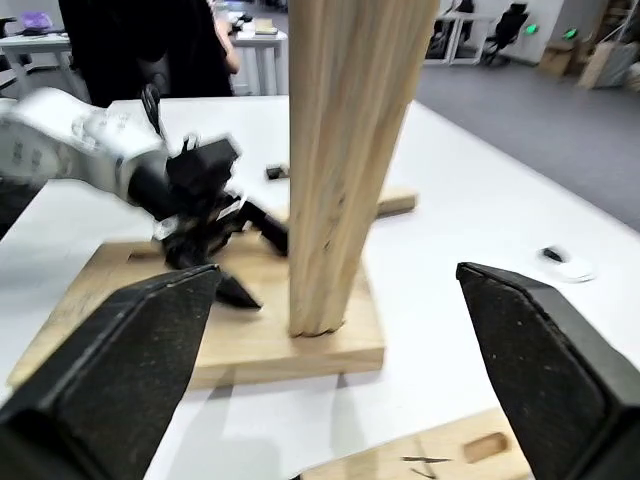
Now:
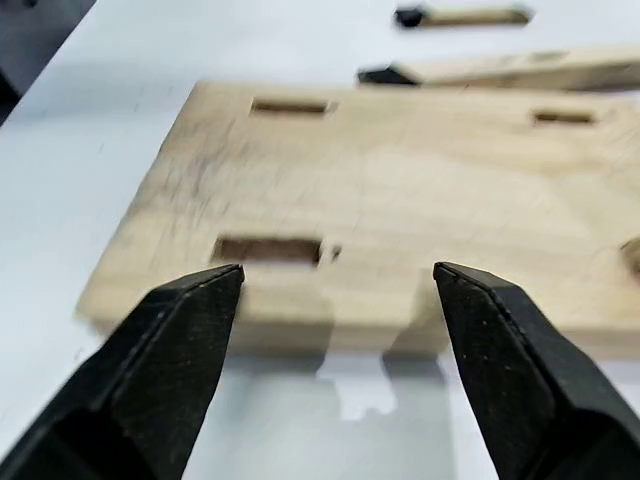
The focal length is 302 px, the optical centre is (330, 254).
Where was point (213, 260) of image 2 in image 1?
hidden
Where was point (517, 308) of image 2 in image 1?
on the gripper
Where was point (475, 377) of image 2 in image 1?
on the gripper
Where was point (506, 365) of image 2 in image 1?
on the gripper
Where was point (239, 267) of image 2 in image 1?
on the gripper
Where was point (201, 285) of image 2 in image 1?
on the gripper
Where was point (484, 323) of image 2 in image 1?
on the gripper
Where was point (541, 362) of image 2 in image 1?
on the gripper
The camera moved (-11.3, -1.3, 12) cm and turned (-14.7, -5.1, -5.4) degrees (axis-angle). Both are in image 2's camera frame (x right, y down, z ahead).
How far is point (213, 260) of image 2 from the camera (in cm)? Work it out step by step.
Same point in image 1: hidden, so can't triangulate
Estimated depth: about 10.9 cm
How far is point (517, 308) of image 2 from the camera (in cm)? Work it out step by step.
Same point in image 1: it moves with the camera, so can't triangulate
Estimated depth: about 6.4 cm
